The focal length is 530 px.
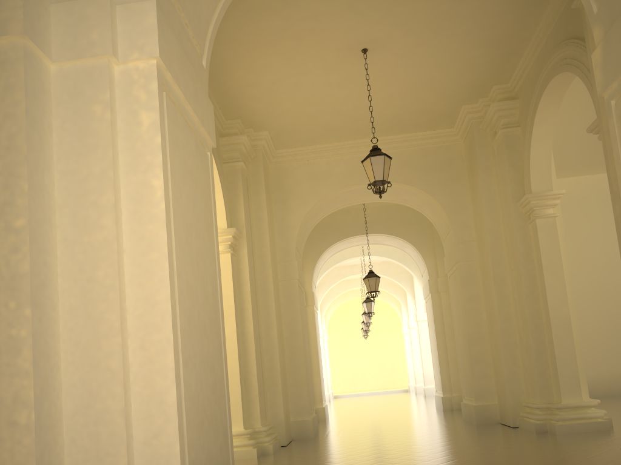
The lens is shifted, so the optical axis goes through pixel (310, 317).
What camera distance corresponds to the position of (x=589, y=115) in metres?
12.2

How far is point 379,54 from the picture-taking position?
351 inches

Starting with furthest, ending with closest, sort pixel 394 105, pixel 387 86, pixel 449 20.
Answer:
pixel 394 105 > pixel 387 86 > pixel 449 20

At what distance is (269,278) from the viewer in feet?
36.5

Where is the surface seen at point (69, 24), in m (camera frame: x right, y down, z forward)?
(-1.63, -1.99, 3.60)

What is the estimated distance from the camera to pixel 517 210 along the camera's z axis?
395 inches

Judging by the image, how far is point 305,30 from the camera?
814 centimetres

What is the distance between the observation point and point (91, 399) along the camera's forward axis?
3.34m

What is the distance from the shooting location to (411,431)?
37.2 ft

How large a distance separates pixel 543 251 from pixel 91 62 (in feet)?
27.1

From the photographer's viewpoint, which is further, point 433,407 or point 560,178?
point 433,407

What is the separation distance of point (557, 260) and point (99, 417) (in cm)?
862

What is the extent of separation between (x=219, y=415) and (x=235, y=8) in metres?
6.08

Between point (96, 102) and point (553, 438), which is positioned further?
point (553, 438)

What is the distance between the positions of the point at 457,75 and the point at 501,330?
4908mm

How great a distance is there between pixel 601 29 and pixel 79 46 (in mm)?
4328

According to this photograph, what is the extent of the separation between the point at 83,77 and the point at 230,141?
7.19 metres

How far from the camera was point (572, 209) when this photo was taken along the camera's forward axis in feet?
52.9

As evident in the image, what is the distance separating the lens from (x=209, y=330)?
170 inches

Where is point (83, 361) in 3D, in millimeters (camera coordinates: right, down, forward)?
(-1442, 284, 3372)

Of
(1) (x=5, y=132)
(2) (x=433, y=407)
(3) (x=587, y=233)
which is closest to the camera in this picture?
(1) (x=5, y=132)

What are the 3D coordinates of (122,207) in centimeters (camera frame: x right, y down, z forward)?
(-126, -73, 357)

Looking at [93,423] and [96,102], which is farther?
[96,102]
